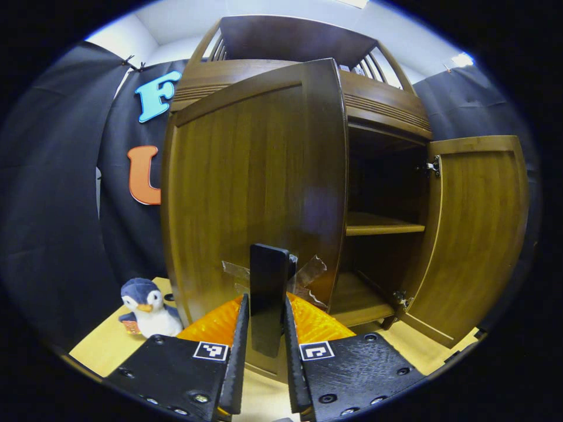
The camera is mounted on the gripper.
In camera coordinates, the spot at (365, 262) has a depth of 0.606 m.
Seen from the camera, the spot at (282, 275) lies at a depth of 0.114 m.
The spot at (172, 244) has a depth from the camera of 0.253 m.
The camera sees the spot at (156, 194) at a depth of 0.637 m.
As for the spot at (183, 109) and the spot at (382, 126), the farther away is the spot at (382, 126).
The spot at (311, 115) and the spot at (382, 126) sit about 0.265 m from each other.
